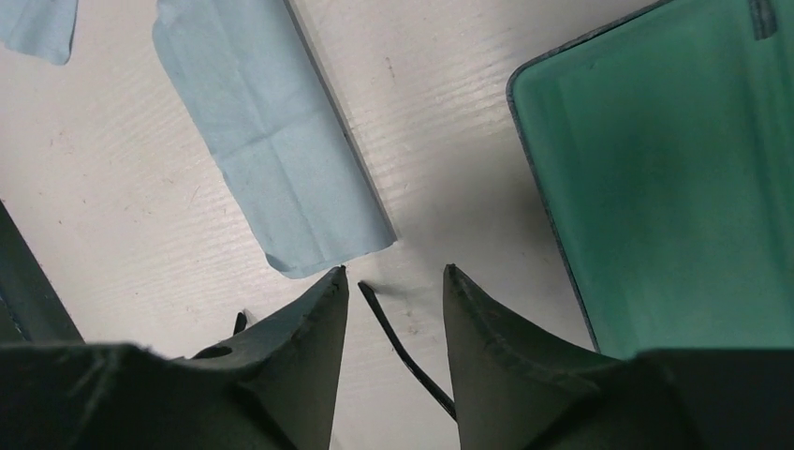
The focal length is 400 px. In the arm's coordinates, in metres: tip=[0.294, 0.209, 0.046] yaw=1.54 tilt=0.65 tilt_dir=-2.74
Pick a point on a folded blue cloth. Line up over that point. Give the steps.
Folded blue cloth: pixel (272, 142)
Spot straight below the gripper: (413, 246)
Error right in the picture ≈ -0.067 m
Error up in the picture ≈ 0.044 m
Picture right, in the arm's axes = (cos(yaw), sin(yaw)) = (cos(1.54), sin(1.54)) = (0.031, 1.000)
Picture up, in the arm's axes = (-sin(yaw), cos(yaw)) = (-1.000, 0.031)
Move = error right × picture right + error up × picture up = -0.067 × (0.031, 1.000) + 0.044 × (-1.000, 0.031) = (-0.046, -0.066) m
Goal = tip + move = (0.294, 0.209) + (-0.046, -0.066) = (0.248, 0.143) m
Distance to move = √((-0.046)² + (-0.066)²) = 0.080 m
Lined up already (within 0.02 m)? 0.080 ≥ 0.02, so no
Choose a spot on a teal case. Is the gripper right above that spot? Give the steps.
Teal case: pixel (675, 169)
Spot straight below the gripper: (413, 246)
Error right in the picture ≈ 0.093 m
Error up in the picture ≈ 0.039 m
Picture right, in the arm's axes = (cos(yaw), sin(yaw)) = (cos(1.54), sin(1.54)) = (0.031, 1.000)
Picture up, in the arm's axes = (-sin(yaw), cos(yaw)) = (-1.000, 0.031)
Move = error right × picture right + error up × picture up = 0.093 × (0.031, 1.000) + 0.039 × (-1.000, 0.031) = (-0.036, 0.094) m
Goal = tip + move = (0.294, 0.209) + (-0.036, 0.094) = (0.258, 0.303) m
Distance to move = √((-0.036)² + 0.094²) = 0.101 m
Lined up (within 0.02 m)? 0.101 ≥ 0.02, so no
